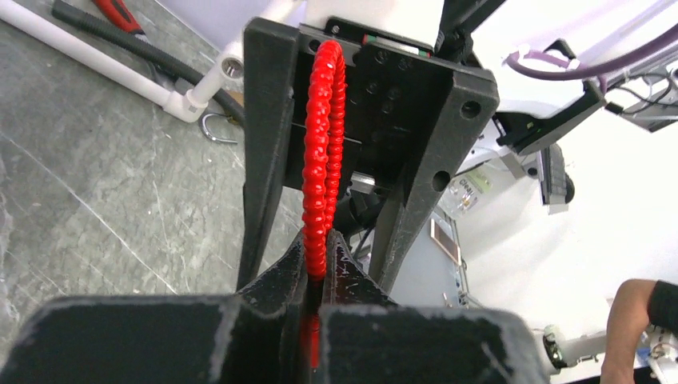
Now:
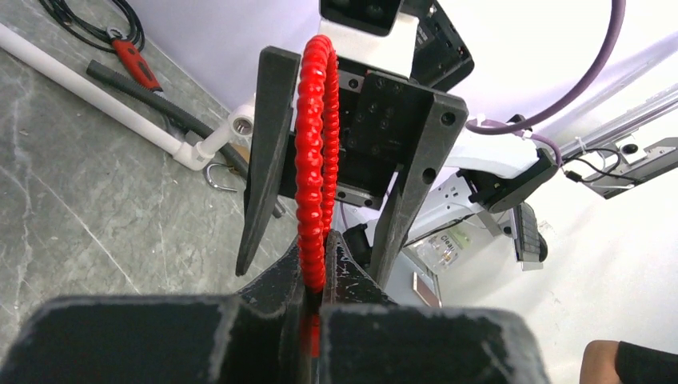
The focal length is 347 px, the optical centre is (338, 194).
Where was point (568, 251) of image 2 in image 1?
[597, 190]
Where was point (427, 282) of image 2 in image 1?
[445, 228]
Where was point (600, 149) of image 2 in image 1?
[647, 74]
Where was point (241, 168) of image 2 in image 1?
[239, 116]
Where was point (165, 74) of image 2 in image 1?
[147, 15]
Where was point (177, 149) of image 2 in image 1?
[166, 99]
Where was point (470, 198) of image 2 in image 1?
[498, 141]
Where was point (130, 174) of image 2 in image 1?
[116, 129]
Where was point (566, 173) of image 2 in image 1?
[605, 105]
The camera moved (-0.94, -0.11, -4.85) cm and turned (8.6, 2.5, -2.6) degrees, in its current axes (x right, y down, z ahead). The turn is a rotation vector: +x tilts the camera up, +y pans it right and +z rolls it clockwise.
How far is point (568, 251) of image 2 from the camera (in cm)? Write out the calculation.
In image 1: (597, 190)
Lens distortion: small
With the camera's turn undone = (597, 190) rotated by (-8.6, -2.5, 2.6) degrees = (576, 253)
Parallax in x = 576 - 568 = 8 px, too small to triangulate
Depth by eye ≈ 136.1 cm
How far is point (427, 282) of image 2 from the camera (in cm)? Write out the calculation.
In image 1: (445, 228)
Lens distortion: small
With the camera's turn undone = (445, 228) rotated by (-8.6, -2.5, 2.6) degrees = (428, 286)
Parallax in y = 286 - 282 = 4 px, too small to triangulate
Depth by eye ≈ 109.5 cm
